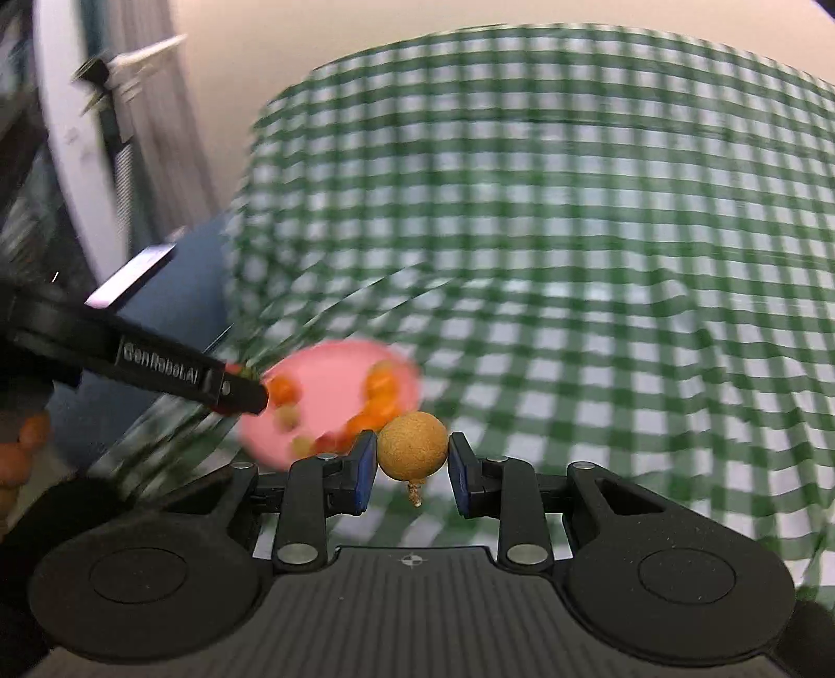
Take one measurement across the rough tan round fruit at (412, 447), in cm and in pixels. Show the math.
Real size ≈ 2.3 cm
Edges: (412, 412), (412, 480)
Size in pixels = 480 - 412 = 68 px
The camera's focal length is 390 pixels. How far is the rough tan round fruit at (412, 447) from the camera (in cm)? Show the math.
Distance from the camera = focal length * real size / size in pixels = 390 * 2.3 / 68 = 13.2 cm
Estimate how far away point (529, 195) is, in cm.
58.2
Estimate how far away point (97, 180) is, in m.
0.797
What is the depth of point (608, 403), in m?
0.363
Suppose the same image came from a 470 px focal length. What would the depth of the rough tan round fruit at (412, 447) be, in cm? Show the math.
Distance from the camera = focal length * real size / size in pixels = 470 * 2.3 / 68 = 15.9 cm
